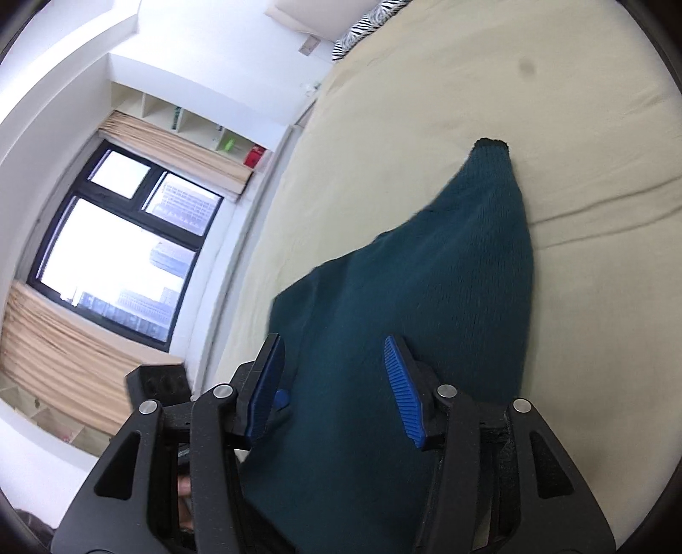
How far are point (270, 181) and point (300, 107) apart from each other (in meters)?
0.874

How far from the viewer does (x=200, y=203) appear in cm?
226.8

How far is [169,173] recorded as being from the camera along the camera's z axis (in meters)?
2.057

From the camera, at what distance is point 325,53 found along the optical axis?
1509mm

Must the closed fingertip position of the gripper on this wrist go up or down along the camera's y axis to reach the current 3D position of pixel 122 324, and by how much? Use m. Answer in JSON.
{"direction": "down", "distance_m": 0.342}

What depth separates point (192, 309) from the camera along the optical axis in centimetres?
202.1

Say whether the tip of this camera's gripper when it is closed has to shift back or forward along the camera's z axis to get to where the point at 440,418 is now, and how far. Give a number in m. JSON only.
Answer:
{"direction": "back", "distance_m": 0.057}

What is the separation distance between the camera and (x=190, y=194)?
219.7 cm

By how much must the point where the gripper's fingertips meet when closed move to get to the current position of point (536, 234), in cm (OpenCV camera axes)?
(13.0, -6.5, 0.8)

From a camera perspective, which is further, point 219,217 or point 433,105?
point 219,217

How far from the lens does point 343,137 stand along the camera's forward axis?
512 millimetres

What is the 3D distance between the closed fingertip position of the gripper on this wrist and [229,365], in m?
0.508

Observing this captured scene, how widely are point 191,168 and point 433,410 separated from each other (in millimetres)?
2600

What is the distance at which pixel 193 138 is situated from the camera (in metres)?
2.029

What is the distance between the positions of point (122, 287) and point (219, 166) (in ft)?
4.582

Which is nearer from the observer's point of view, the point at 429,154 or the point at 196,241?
the point at 429,154

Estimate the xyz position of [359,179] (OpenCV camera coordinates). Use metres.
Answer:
(0.033, -0.143, 0.370)

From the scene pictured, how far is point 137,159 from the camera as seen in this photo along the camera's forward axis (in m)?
1.824

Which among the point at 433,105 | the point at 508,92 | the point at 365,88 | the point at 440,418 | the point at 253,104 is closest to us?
the point at 440,418

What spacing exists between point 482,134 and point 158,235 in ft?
8.060

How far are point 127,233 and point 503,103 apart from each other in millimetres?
2533

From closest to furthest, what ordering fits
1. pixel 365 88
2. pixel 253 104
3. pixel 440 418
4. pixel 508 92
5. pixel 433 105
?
pixel 440 418 < pixel 508 92 < pixel 433 105 < pixel 365 88 < pixel 253 104

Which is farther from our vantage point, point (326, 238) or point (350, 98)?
point (350, 98)

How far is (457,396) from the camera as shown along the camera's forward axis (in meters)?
0.076

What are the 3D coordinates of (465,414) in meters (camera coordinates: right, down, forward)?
(0.040, 0.042, 0.068)

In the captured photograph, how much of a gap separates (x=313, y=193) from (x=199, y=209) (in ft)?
7.260

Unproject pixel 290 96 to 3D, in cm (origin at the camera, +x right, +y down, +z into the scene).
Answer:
(-40.2, -154.5, 187.7)
